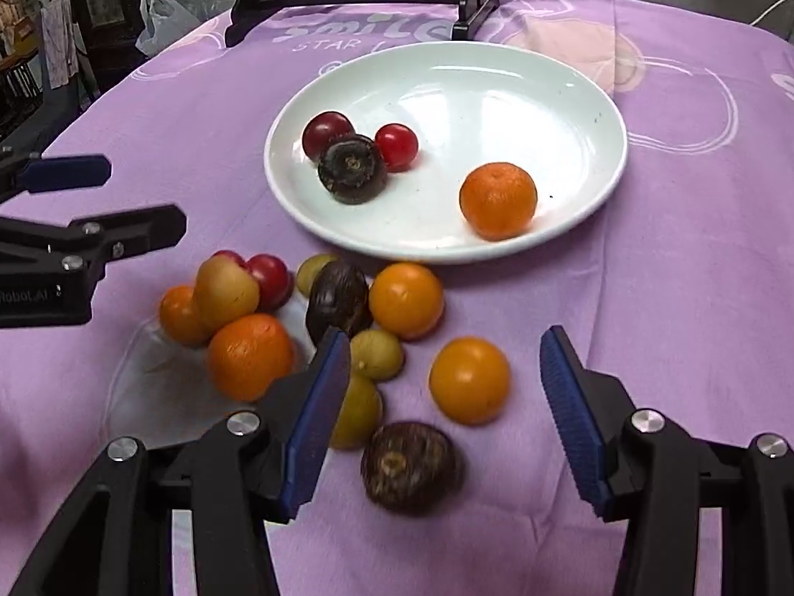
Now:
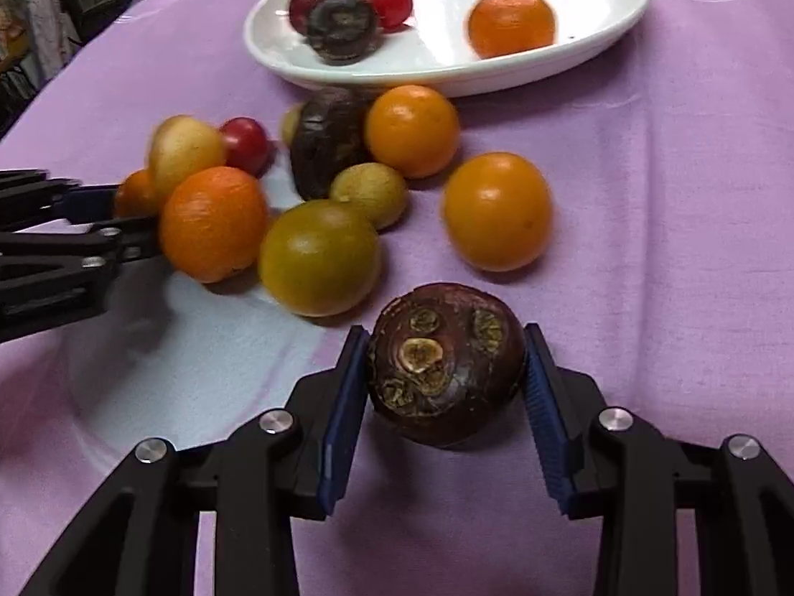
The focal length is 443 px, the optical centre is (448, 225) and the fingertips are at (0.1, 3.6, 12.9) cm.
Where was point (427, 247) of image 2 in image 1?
[414, 397]
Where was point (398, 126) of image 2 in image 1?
[395, 302]
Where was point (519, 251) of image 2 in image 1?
[481, 414]
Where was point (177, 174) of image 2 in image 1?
[223, 318]
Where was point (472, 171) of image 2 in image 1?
[453, 351]
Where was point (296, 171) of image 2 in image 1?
[310, 323]
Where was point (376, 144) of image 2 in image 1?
[377, 312]
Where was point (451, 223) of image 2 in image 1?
[434, 391]
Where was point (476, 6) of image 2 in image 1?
[468, 180]
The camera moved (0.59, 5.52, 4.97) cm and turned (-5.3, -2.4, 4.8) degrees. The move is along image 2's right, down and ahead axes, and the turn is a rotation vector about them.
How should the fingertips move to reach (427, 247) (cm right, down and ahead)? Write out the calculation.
Match in image 1: (414, 397)
Lens distortion: too large to triangulate
Estimated depth ~ 15.6 cm
Right of the camera = (x - centre x) * depth / focal length = (427 - 448) * 15.6 / 443 = -0.7 cm
Down from the camera = (y - centre y) * depth / focal length = (247 - 225) * 15.6 / 443 = 0.8 cm
From the fingertips = (right, down, depth) - fingertips = (-0.7, 0.8, 15.6) - (0.1, 3.6, 12.9) = (-0.8, -2.8, 2.7) cm
Would closing now pinch that exact spot? no
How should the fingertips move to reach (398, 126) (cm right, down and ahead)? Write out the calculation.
Match in image 1: (395, 302)
Lens distortion: small
Corrected for the turn = (395, 302) rotated by (5.3, 2.4, -4.8) degrees = (419, 263)
Shift in y = 263 - 126 = 137 px
Pixels from centre = 263 - 225 = 38 px
Depth = (focal length * move down - pixels from centre * move ahead) / shift = (443 * 5.52 - 38 * 4.97) / 137 = (2445.36 - 188.86) / 137 = 2256.5 / 137 = 16.5 cm
Right of the camera = (x - centre x) * depth / focal length = (398 - 448) * 16.5 / 443 = -1.9 cm
Down from the camera = (y - centre y) * depth / focal length = (126 - 225) * 16.5 / 443 = -3.7 cm
From the fingertips = (right, down, depth) - fingertips = (-1.9, -3.7, 16.5) - (0.1, 3.6, 12.9) = (-2.0, -7.3, 3.6) cm
Would closing now pinch that exact spot? no
